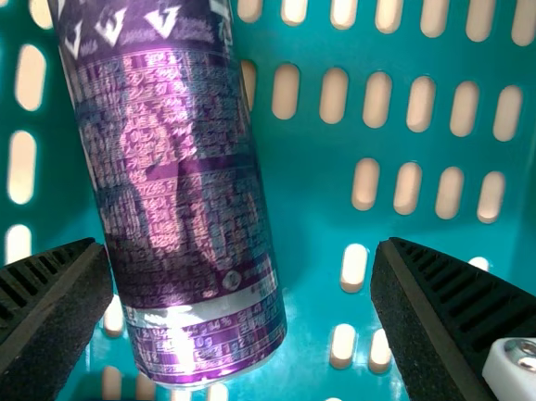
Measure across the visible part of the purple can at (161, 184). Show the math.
True span ≈ 5.0 cm
Endpoints: (96, 200), (257, 163)
Span in the image = √((257 - 96)² + (200 - 163)²) = 165 px
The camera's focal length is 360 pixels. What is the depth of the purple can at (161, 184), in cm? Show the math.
Depth = focal length · true span / span in the image = 360 · 5.0 / 165 = 10.9 cm
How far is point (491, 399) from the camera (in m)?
0.060
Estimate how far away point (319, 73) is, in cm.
14.8
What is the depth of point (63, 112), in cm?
14.3
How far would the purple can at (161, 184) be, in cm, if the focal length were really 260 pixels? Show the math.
Depth = focal length · true span / span in the image = 260 · 5.0 / 165 = 7.9 cm
